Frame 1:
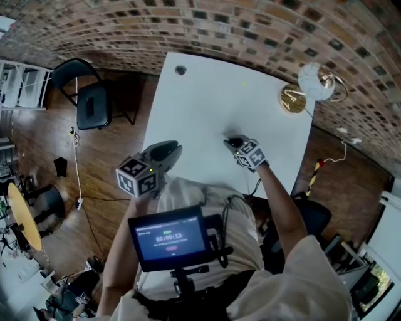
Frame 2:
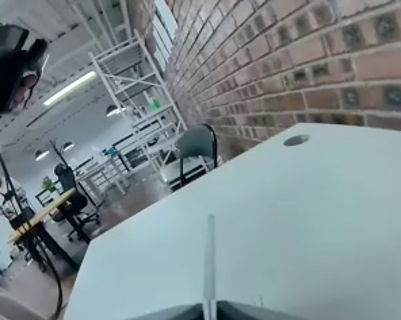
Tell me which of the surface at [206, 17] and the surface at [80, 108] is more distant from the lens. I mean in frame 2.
The surface at [80, 108] is the farther one.
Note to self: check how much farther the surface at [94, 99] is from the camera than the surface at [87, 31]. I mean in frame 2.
The surface at [94, 99] is 1.34 meters farther back.
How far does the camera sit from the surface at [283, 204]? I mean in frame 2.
Approximately 0.25 meters.
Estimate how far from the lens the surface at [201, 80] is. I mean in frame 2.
Approximately 1.28 meters.
